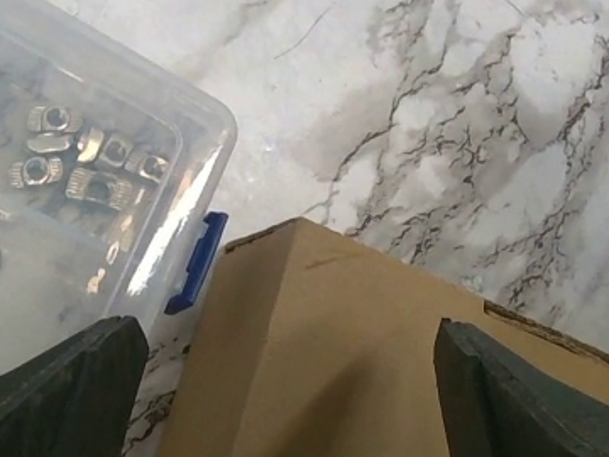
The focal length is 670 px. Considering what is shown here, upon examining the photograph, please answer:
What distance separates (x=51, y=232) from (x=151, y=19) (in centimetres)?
8.0

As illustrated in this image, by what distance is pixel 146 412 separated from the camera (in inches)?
7.78

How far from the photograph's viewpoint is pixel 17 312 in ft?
0.616

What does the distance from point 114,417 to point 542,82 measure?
24.8 centimetres

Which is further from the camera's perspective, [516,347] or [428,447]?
[516,347]

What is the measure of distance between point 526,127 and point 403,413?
17.4cm

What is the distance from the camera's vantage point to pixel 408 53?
10.69 inches

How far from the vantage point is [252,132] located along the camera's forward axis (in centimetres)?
23.3

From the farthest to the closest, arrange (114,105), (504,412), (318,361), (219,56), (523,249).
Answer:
(523,249), (219,56), (114,105), (318,361), (504,412)

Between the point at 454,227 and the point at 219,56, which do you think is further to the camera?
the point at 454,227

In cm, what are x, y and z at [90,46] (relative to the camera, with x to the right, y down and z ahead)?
(-6.8, -5.8, 21.3)

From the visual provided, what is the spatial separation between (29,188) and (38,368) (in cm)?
10.0

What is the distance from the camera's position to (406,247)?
0.252 m

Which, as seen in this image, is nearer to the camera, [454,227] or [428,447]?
[428,447]

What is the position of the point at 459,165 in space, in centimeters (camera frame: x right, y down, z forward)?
(6.3, -2.6, 27.1)

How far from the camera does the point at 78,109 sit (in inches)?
8.16

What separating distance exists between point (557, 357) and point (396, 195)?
90 mm

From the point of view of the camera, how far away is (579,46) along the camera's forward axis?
1.052 feet

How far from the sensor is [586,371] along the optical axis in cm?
19.5

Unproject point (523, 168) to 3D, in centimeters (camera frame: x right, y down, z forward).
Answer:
(9.5, -2.6, 28.7)

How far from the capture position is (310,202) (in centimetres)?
23.7

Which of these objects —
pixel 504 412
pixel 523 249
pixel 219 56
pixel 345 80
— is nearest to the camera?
pixel 504 412

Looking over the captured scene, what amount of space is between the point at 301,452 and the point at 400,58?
0.173m
